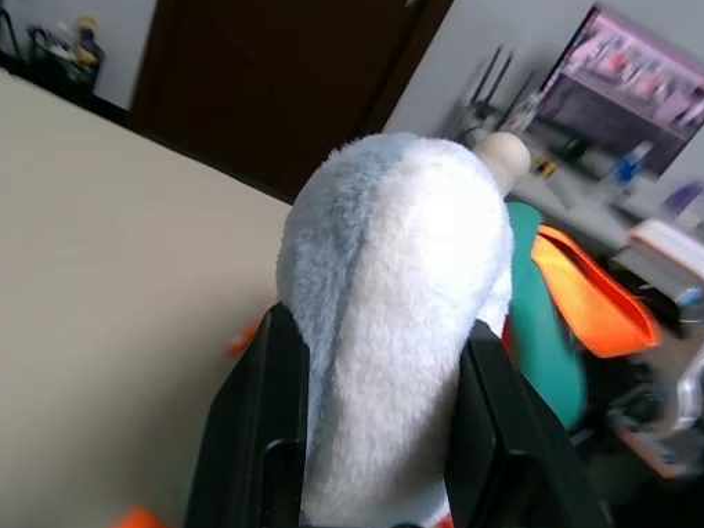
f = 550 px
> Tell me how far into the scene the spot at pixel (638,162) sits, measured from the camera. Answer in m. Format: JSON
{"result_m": 1.990}
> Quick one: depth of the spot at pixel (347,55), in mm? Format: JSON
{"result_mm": 2032}
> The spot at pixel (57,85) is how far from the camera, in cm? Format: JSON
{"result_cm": 202.2}
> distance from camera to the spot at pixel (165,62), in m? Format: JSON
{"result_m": 2.077}
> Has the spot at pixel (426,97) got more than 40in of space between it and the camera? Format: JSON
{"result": true}
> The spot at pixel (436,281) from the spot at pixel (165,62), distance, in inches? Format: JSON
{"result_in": 88.3}
